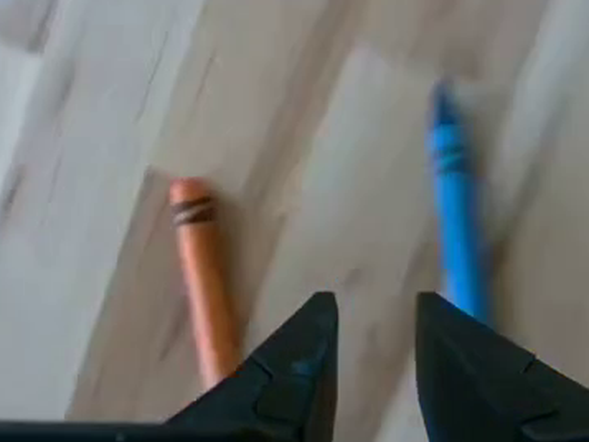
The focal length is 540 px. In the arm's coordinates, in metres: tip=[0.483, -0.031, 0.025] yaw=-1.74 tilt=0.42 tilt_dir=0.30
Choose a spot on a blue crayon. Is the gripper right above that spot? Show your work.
Blue crayon: at (457, 215)
Going straight down, the gripper lands at: (394, 303)
Gap right in the picture ≈ 0.017 m
Gap up in the picture ≈ 0.022 m
Picture right, in the arm's axes = (cos(yaw), sin(yaw)) = (cos(-1.74), sin(-1.74)) = (-0.168, -0.986)
Picture up, in the arm's axes = (-sin(yaw), cos(yaw)) = (0.986, -0.168)
Move = gap right × picture right + gap up × picture up = 0.017 × (-0.168, -0.986) + 0.022 × (0.986, -0.168) = (0.019, -0.020) m
Goal = tip + move = (0.483, -0.031) + (0.019, -0.020) = (0.502, -0.051) m
Distance to move = √(0.019² + (-0.020)²) = 0.028 m
Lined up (within 0.02 m)? 0.028 ≥ 0.02, so no
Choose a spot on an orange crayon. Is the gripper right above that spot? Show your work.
Orange crayon: at (202, 271)
Going straight down, the gripper lands at: (394, 303)
Gap right in the picture ≈ -0.050 m
Gap up in the picture ≈ 0.008 m
Picture right, in the arm's axes = (cos(yaw), sin(yaw)) = (cos(-1.74), sin(-1.74)) = (-0.168, -0.986)
Picture up, in the arm's axes = (-sin(yaw), cos(yaw)) = (0.986, -0.168)
Move = gap right × picture right + gap up × picture up = -0.050 × (-0.168, -0.986) + 0.008 × (0.986, -0.168) = (0.016, 0.048) m
Goal = tip + move = (0.483, -0.031) + (0.016, 0.048) = (0.499, 0.017) m
Distance to move = √(0.016² + 0.048²) = 0.051 m
Lined up (within 0.02 m)? 0.051 ≥ 0.02, so no
